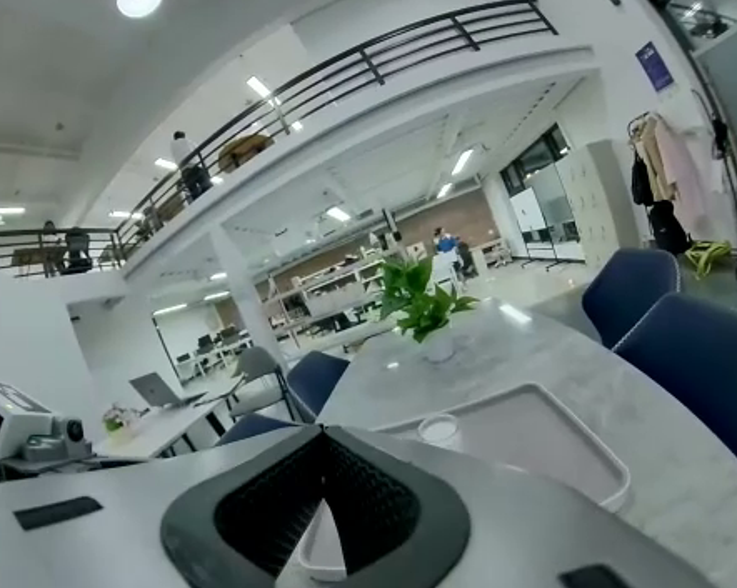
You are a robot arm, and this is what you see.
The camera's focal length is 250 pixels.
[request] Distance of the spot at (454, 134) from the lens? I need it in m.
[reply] Looks like 3.29m.
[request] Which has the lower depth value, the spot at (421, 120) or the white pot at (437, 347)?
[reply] Closer: the white pot at (437, 347)
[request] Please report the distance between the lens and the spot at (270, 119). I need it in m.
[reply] 2.91m or so.
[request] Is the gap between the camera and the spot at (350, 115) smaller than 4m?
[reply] Yes.
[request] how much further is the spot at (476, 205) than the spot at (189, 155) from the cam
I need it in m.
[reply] Approximately 3.55m.
